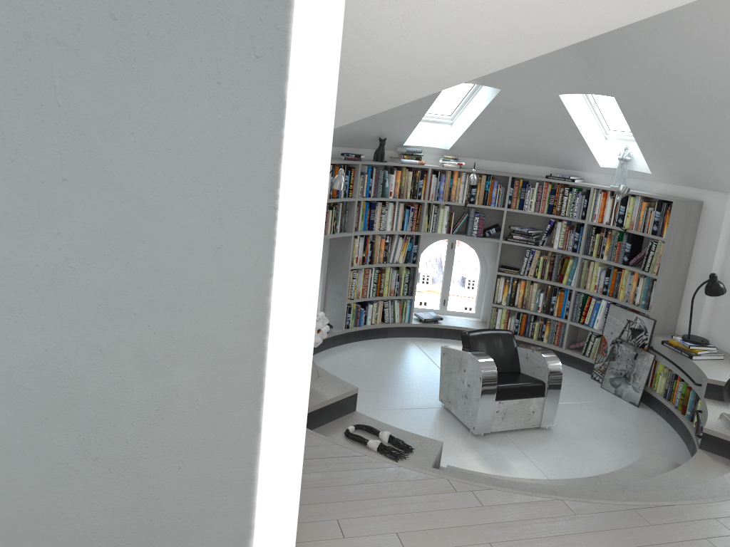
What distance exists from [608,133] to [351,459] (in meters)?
4.97

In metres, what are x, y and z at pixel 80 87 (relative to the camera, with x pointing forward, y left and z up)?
(1.82, 0.82, 0.48)

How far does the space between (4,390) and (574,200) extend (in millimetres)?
6173

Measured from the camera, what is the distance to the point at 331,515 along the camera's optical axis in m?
2.92

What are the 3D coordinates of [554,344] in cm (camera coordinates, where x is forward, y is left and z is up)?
(732, -219, -104)

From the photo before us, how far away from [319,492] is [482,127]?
4840 millimetres

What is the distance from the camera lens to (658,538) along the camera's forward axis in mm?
3008

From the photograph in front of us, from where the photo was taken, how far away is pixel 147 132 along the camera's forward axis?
1.90 metres

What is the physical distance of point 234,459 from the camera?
2.23 meters

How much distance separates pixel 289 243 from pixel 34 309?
804mm

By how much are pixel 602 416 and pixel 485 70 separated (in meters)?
3.94

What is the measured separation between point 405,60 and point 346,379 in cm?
368

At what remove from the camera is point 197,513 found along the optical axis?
2.24 meters

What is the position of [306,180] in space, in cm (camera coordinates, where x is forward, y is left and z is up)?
(207, 19, 24)

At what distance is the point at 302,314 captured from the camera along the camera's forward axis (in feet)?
7.14

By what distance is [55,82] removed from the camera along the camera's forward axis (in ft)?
5.92

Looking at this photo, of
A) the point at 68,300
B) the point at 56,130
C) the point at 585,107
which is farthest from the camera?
the point at 585,107

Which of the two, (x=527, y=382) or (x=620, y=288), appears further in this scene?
(x=620, y=288)

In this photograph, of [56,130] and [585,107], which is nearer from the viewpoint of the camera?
[56,130]

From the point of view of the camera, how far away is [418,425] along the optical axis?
5.38 m

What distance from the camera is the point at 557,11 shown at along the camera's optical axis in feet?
9.25

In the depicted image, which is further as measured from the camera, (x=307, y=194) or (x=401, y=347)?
(x=401, y=347)

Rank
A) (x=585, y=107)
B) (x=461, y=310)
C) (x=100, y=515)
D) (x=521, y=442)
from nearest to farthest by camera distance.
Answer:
(x=100, y=515)
(x=521, y=442)
(x=585, y=107)
(x=461, y=310)
